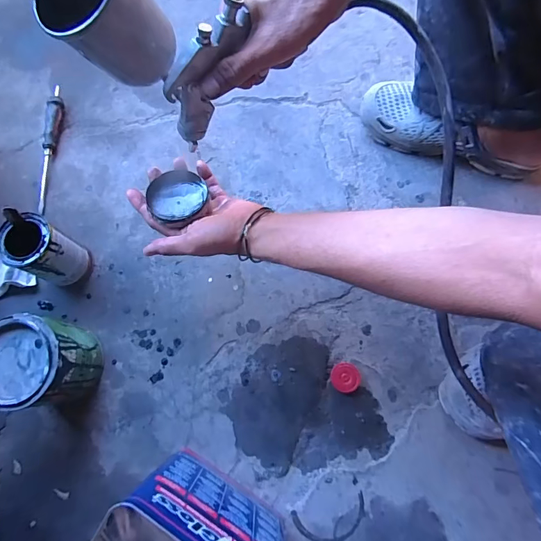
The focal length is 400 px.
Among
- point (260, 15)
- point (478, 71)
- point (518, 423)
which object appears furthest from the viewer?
point (478, 71)

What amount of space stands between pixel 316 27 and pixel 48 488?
25.11 inches

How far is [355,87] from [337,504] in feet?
2.059

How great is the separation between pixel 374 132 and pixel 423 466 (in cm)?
47.5

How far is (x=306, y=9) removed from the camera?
314mm

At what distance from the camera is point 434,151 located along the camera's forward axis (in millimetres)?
640

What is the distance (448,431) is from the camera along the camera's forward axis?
1.852 ft

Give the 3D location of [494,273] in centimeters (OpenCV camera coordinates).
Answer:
(15.8, 0.1, 30.4)

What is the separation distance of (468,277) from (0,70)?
86.3cm

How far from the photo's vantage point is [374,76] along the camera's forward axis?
683mm

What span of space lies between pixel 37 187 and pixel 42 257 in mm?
223

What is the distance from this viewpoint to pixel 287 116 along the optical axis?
670 mm

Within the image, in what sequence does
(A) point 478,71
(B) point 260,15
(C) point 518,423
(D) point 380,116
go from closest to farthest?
1. (B) point 260,15
2. (C) point 518,423
3. (A) point 478,71
4. (D) point 380,116

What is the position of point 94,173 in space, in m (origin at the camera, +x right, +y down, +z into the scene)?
(-0.300, -0.166, 0.645)

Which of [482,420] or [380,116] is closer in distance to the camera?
[482,420]

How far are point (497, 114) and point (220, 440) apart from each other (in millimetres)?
561

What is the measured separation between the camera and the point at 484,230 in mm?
315

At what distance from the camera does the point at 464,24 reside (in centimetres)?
47.4

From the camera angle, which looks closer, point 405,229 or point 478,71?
point 405,229

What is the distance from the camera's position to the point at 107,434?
54.8 centimetres

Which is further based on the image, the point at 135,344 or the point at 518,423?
the point at 135,344

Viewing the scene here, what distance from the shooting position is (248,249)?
1.393 feet

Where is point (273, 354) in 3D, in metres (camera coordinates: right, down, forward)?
(0.002, 0.117, 0.576)
